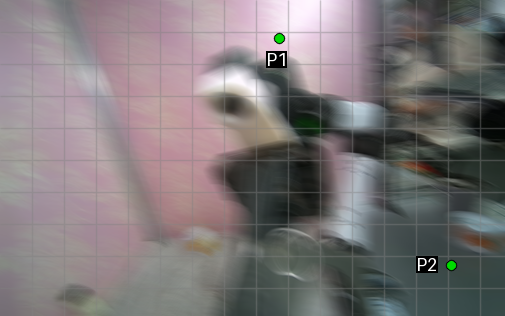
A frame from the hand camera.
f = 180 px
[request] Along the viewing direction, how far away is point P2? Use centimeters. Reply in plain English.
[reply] The depth of point P2 is 44.7 cm.
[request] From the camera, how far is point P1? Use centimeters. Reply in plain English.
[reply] The distance between the lens and point P1 is 59.0 cm.
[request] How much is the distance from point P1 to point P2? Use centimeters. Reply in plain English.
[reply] Point P1 and point P2 are 75.9 cm apart.
